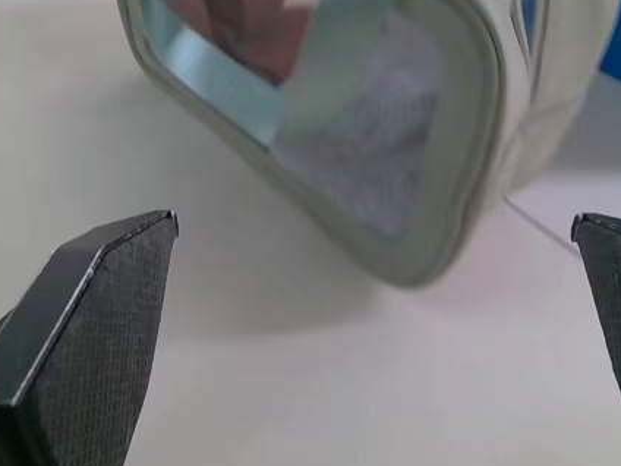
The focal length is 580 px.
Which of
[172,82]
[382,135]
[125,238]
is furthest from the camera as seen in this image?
[172,82]

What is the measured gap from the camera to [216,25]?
297 mm

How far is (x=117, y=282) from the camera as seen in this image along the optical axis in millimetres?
77

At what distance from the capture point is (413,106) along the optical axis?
0.21 m

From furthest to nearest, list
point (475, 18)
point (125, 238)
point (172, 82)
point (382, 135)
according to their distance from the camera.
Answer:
point (172, 82)
point (382, 135)
point (475, 18)
point (125, 238)

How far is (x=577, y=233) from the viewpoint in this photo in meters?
0.10

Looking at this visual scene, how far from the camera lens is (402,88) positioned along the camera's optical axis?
0.696 feet

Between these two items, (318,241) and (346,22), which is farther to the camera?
(318,241)

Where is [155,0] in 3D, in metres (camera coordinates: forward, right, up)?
(0.305, -0.083, 0.125)

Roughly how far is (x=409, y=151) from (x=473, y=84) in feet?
0.17

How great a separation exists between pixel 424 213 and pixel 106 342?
18.0 cm

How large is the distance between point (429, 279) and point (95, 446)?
0.661 ft

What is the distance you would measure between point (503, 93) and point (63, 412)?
6.44 inches

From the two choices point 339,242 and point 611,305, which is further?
point 339,242

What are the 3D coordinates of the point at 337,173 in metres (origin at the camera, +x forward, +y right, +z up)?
(0.266, 0.013, 0.028)

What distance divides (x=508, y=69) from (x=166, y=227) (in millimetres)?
132

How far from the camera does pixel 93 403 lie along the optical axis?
69mm

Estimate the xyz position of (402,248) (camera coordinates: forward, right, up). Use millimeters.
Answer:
(254, 40, -6)

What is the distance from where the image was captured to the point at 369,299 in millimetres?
277

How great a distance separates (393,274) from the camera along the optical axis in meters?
0.27

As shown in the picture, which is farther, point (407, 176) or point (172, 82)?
point (172, 82)

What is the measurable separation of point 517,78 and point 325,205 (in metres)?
0.12

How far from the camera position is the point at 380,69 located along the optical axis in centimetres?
21.2
